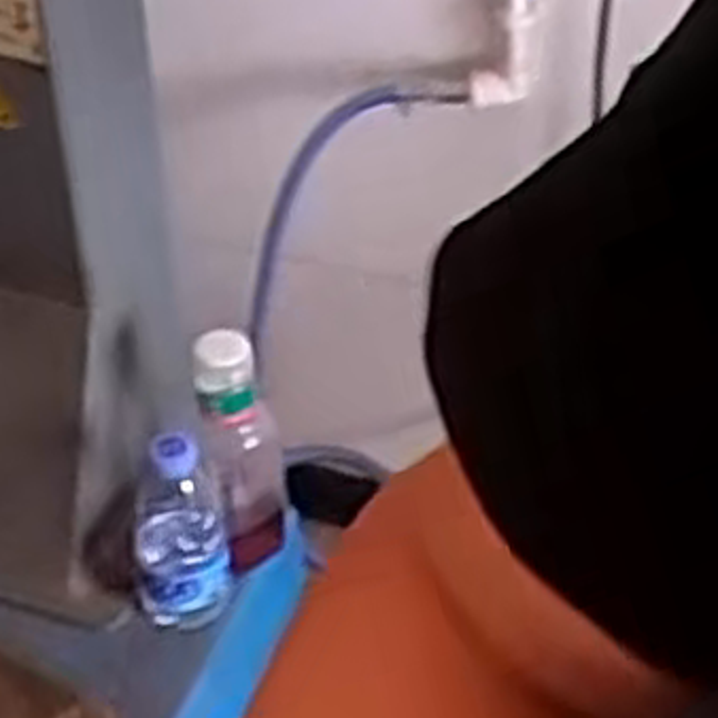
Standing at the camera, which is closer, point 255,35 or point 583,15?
point 583,15

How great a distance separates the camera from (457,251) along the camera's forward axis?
1.034 feet

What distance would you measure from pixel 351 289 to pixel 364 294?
19 mm

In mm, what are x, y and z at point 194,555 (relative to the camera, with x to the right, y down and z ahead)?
(-119, 142, 1138)

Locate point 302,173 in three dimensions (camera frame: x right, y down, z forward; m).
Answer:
(-0.052, -0.172, 1.467)

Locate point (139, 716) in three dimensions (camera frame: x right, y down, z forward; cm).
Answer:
(-16.2, 26.4, 116.0)

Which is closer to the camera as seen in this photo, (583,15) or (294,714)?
(294,714)

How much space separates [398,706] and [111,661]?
2.758 ft

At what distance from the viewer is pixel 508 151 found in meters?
1.603

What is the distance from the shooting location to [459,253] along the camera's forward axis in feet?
1.031

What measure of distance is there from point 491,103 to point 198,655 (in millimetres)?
597

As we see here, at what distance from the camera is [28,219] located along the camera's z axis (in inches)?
42.43

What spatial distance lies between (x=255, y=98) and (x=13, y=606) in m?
0.738

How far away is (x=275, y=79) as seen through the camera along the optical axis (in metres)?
1.740

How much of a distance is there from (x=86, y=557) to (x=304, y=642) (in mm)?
853

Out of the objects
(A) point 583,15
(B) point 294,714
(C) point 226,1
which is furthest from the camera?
(C) point 226,1

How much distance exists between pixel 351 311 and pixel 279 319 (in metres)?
0.093

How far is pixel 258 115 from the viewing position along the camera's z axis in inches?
69.48

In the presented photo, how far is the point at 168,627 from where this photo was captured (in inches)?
46.12

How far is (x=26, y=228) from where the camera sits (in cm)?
108.3

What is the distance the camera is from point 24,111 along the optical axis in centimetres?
101.5

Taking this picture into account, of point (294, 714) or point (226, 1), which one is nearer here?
point (294, 714)

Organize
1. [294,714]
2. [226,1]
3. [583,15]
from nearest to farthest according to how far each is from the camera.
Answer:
[294,714] → [583,15] → [226,1]
